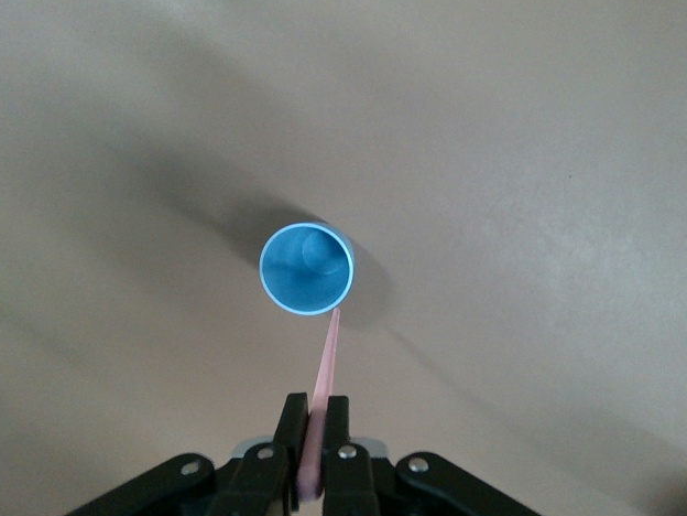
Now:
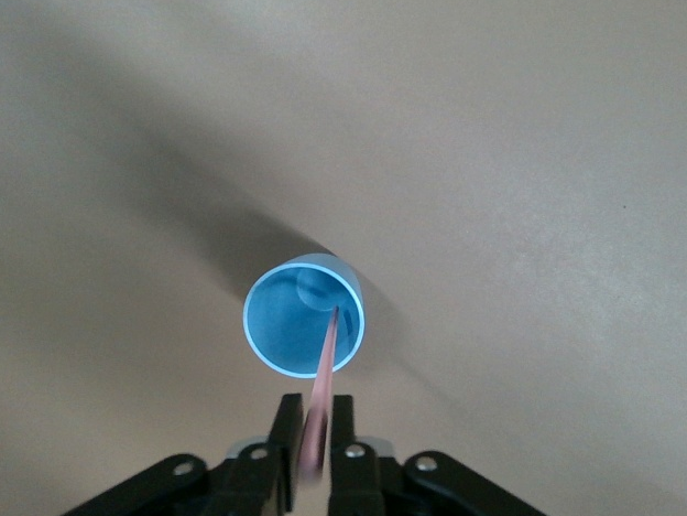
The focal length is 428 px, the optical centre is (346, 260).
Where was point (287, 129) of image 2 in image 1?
[291, 124]
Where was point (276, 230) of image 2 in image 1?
[284, 208]
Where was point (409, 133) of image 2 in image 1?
[389, 123]
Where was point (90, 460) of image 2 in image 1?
[134, 410]
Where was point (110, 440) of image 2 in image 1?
[150, 392]
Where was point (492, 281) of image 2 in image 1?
[464, 243]
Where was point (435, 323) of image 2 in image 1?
[418, 280]
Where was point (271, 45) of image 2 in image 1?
[275, 57]
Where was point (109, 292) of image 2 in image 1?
[148, 265]
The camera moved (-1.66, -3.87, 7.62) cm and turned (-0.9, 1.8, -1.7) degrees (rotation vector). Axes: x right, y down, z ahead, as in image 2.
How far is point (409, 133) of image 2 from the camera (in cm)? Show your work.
Match in image 1: (389, 123)
Lens distortion: small
With the camera's turn undone = (389, 123) rotated by (0.9, -1.8, 1.7) degrees = (380, 117)
Disparity in x = 380 - 409 = -29 px
Pixels from centre = 380 - 346 = 34 px
Depth = (focal length * move right - pixels from centre * move ahead) / disparity = (428 * (-1.66) - 34 * 7.62) / (-29) = (-710.48 - 259.08) / (-29) = -969.56 / (-29) = 33.4 cm
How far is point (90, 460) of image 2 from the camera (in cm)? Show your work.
Match in image 1: (134, 410)
Lens distortion: small
With the camera's turn undone = (134, 410) rotated by (0.9, -1.8, 1.7) degrees = (114, 398)
Disparity in y = 398 - 460 = -62 px
Pixels from centre = 398 - 260 = 138 px
Depth = (focal length * move down - pixels from centre * move ahead) / disparity = (428 * (-3.87) - 138 * 7.62) / (-62) = (-1656.36 - 1051.56) / (-62) = -2707.92 / (-62) = 43.7 cm
